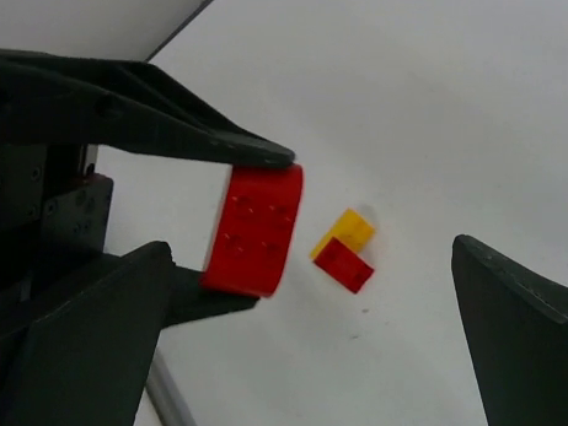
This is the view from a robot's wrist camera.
the surface at x=212, y=241 observed depth (centimetres) = 21.2
camera depth of the surface at x=11, y=149 (centimetres) = 16.4
lens-to-surface at x=550, y=334 distance (centimetres) = 8.1
